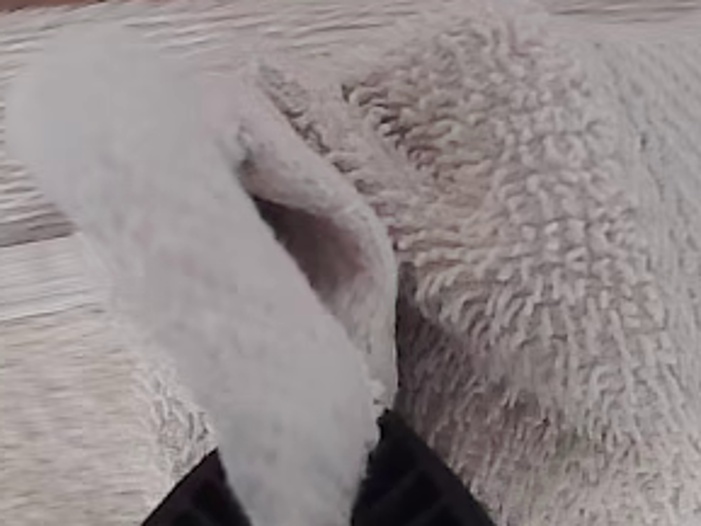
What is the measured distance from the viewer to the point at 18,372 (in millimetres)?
184

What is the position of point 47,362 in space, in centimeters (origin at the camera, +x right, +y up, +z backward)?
(-4.2, -1.4, -18.4)

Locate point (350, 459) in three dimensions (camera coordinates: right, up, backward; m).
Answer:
(0.000, -0.020, -0.133)

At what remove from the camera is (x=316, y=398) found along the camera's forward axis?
13.5 cm

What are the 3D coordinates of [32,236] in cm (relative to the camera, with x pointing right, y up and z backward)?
(-4.4, 0.4, -18.3)

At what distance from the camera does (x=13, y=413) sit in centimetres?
18.4

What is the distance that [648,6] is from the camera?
185mm

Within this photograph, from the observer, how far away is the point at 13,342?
18.4cm

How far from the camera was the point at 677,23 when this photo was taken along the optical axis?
183 mm

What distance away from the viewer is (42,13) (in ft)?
0.627

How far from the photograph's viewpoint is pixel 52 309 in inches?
7.22

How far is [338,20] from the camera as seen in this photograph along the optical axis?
18.2cm
